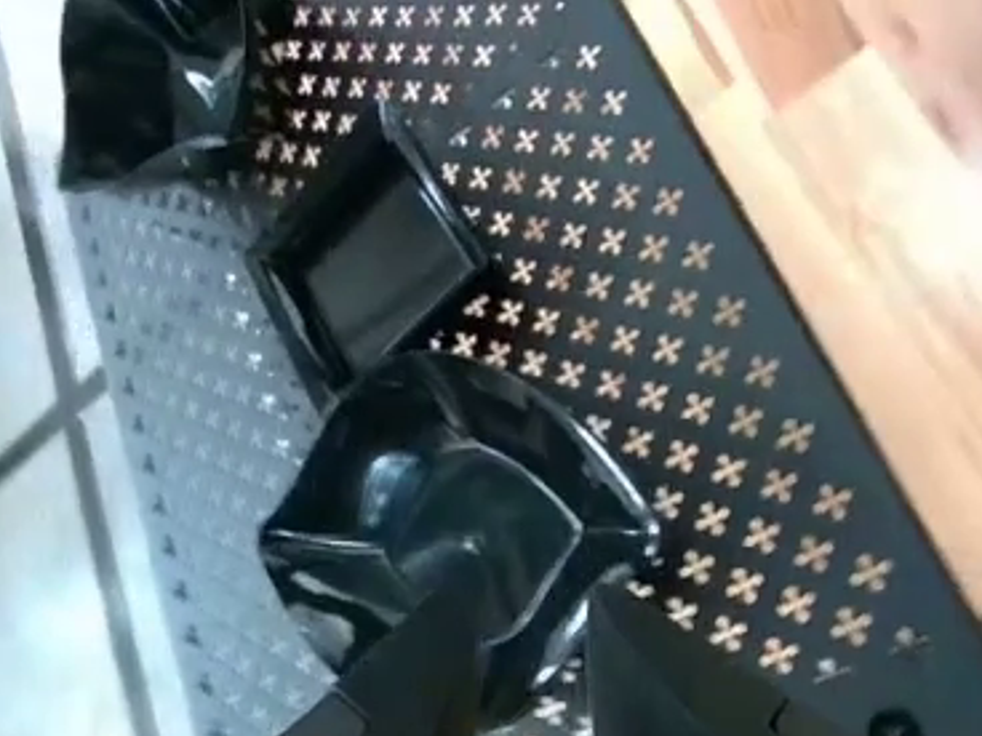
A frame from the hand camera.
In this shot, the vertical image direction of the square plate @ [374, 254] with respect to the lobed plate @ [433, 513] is up.
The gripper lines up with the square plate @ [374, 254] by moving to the left.
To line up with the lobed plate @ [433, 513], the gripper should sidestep left.
